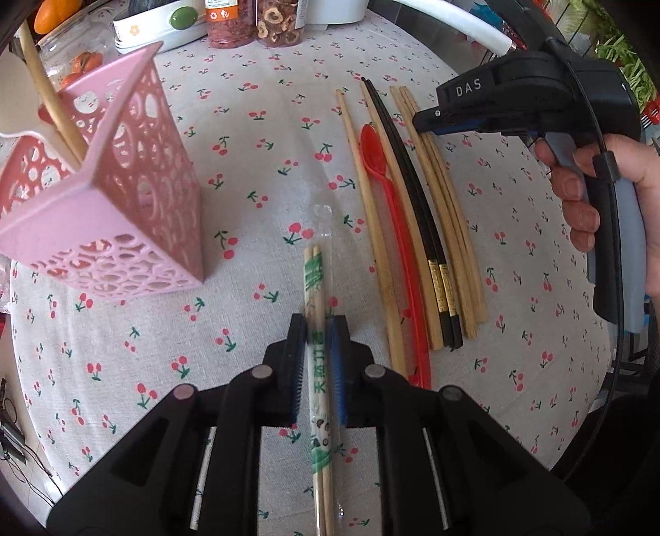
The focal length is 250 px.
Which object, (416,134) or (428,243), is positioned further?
(416,134)

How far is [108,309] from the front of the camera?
0.367ft

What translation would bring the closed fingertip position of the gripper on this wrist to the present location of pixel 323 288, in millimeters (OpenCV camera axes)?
(3, -20, 0)

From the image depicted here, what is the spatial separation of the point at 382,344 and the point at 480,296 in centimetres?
7.6

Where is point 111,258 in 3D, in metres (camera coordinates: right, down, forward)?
(-0.076, 0.000, 0.070)

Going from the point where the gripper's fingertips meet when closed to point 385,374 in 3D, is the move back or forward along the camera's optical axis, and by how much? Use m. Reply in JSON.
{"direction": "back", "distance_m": 0.056}

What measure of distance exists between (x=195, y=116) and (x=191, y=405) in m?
0.200

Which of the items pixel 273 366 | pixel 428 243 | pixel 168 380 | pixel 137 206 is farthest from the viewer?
pixel 428 243

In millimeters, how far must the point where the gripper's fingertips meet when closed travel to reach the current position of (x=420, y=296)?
59

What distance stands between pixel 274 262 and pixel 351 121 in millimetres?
131

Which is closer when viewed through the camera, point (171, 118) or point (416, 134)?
point (171, 118)

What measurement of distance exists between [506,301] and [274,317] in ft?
0.519

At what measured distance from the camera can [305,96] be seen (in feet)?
0.606

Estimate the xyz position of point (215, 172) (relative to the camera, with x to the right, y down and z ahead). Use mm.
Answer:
(-67, -57, 149)

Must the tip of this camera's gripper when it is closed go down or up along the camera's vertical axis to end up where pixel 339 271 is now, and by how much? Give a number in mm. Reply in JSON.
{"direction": "up", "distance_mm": 28}

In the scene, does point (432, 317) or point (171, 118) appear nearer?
point (171, 118)

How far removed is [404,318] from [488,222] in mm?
111

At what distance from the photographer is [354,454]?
0.343 feet

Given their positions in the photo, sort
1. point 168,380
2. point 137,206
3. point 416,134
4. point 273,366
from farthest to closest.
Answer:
point 416,134 → point 168,380 → point 273,366 → point 137,206

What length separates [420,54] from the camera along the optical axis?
258mm

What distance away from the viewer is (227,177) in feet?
0.490

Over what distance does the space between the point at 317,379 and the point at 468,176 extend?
0.191 meters

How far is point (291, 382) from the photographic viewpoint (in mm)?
75

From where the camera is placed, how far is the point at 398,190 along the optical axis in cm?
15.6

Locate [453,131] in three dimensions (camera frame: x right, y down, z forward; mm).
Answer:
(115, -109, 175)

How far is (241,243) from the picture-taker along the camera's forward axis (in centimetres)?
13.6

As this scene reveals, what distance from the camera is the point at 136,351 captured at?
0.108 meters
